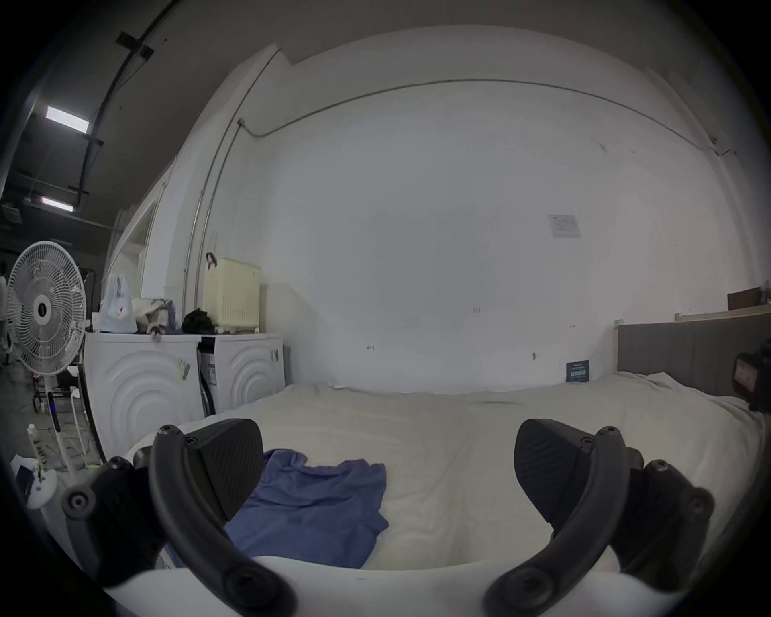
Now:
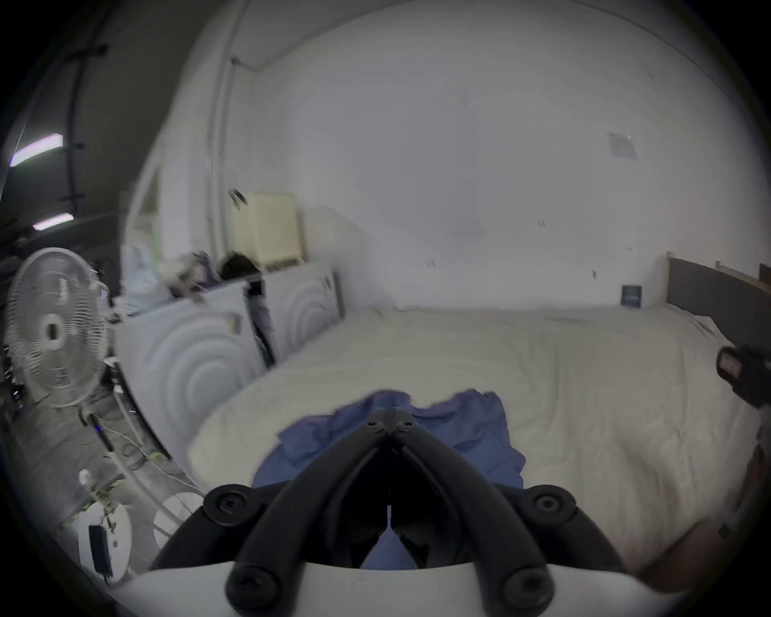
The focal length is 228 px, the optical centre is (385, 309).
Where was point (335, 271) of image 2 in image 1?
[286, 346]
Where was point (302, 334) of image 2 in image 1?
[243, 396]
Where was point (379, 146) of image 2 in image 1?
[339, 236]
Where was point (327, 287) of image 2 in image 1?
[274, 359]
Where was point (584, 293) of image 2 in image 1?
[524, 374]
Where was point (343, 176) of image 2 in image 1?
[305, 260]
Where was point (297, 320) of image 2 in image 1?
[240, 382]
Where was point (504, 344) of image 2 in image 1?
[417, 424]
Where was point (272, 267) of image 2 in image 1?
[228, 331]
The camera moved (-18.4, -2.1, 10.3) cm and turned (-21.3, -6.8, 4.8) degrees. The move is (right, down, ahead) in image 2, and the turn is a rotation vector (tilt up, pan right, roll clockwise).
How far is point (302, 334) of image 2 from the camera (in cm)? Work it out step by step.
Same point in image 1: (243, 396)
Lens distortion: too large to triangulate
Depth ≈ 112.5 cm
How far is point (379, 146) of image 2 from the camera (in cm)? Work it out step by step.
Same point in image 1: (339, 236)
Lens distortion: too large to triangulate
Depth ≈ 117.9 cm
